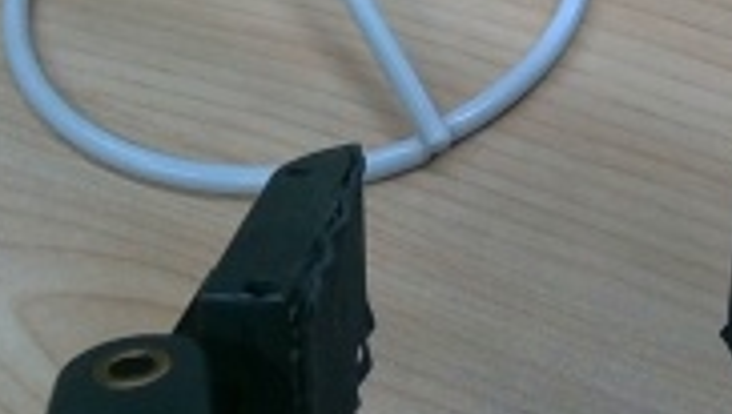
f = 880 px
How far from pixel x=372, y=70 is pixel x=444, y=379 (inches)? 2.8in
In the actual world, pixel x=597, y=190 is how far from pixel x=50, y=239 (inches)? 4.1in
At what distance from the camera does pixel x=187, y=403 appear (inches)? 2.6in
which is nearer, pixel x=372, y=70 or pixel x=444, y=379 Pixel x=444, y=379
